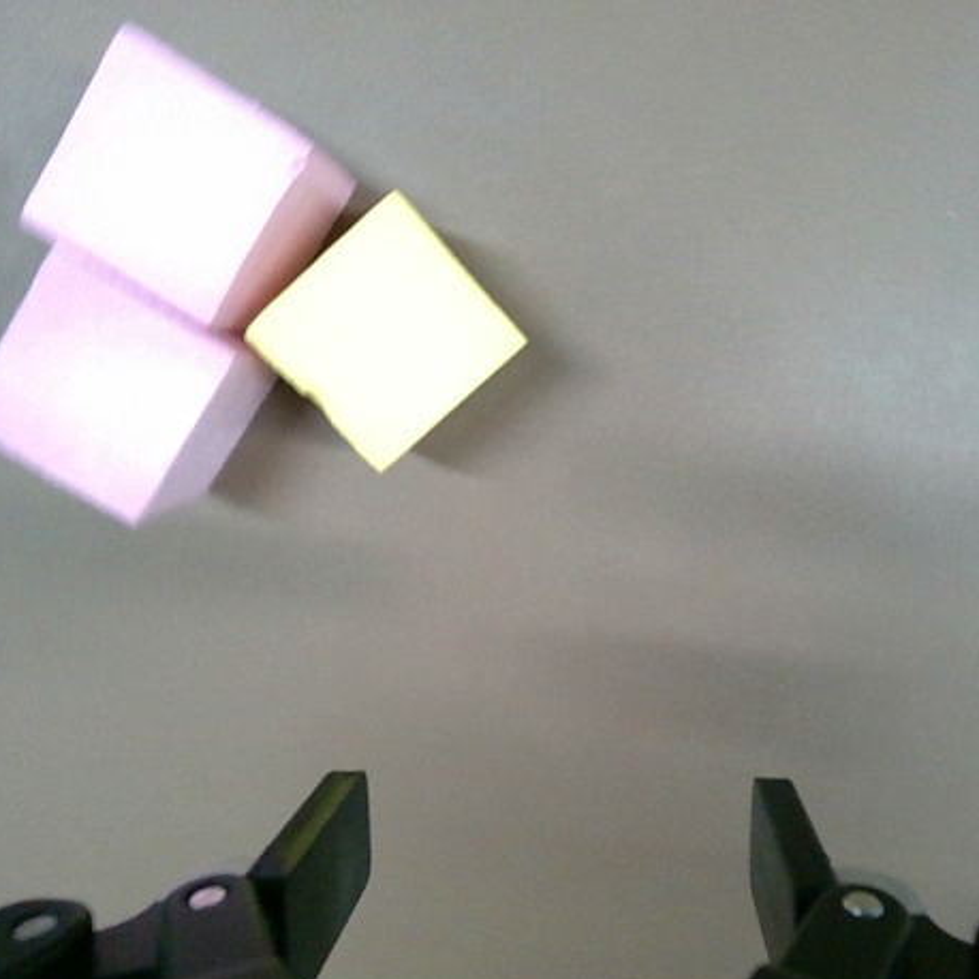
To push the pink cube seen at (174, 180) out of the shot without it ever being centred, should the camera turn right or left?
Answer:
right
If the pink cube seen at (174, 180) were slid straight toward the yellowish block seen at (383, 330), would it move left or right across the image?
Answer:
right
